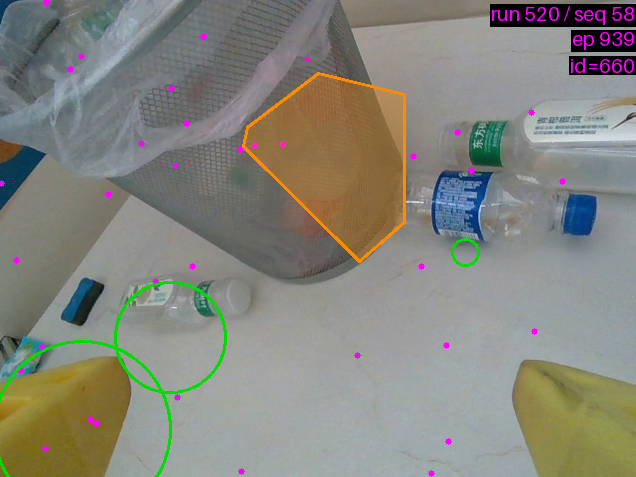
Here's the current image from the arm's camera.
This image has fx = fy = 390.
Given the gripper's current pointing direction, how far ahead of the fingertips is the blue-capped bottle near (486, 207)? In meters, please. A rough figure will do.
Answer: About 0.21 m.
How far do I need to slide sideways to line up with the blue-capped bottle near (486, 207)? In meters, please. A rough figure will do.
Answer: Right by 0.13 m.
